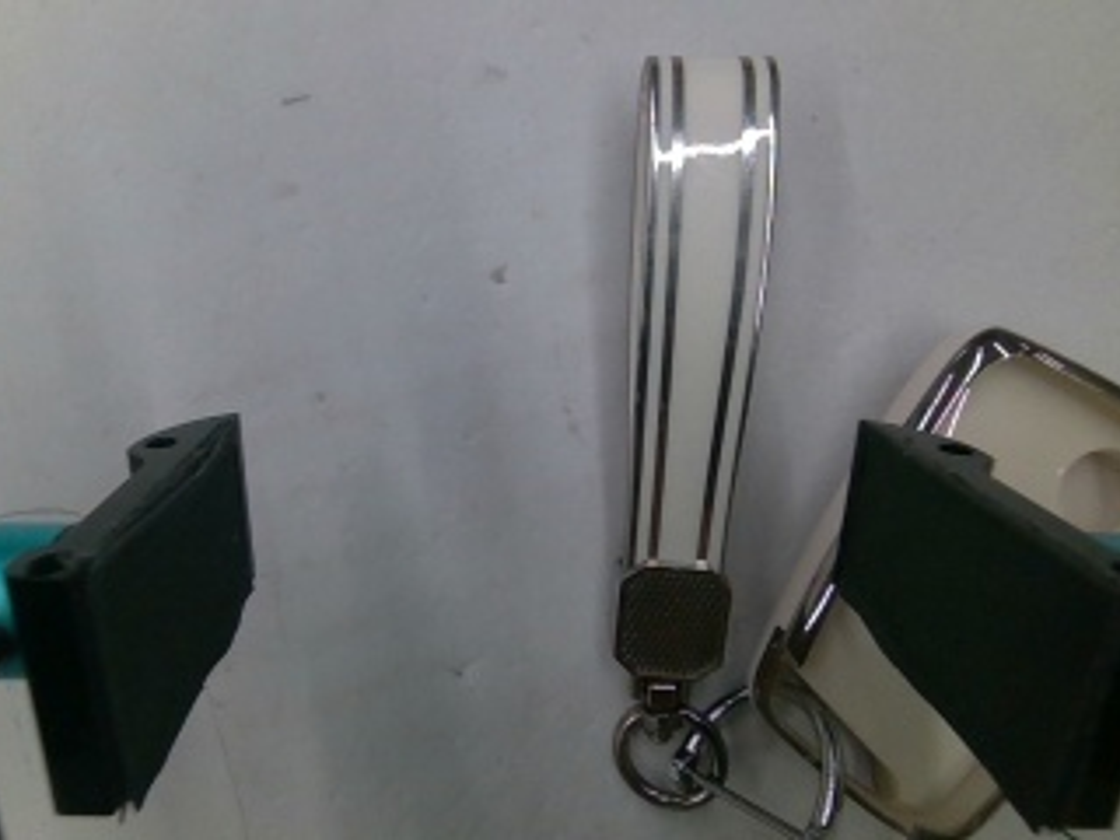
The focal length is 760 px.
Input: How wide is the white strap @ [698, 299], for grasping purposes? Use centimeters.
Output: Approximately 1.7 cm.
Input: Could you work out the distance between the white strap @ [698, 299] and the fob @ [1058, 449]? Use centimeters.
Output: About 5.5 cm, straight-line.
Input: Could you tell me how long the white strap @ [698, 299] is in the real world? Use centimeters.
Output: Around 6.9 cm, longest side.
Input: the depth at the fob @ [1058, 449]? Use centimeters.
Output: The camera is 10.4 cm from the fob @ [1058, 449].
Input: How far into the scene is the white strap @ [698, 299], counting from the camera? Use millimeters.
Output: About 102 mm.
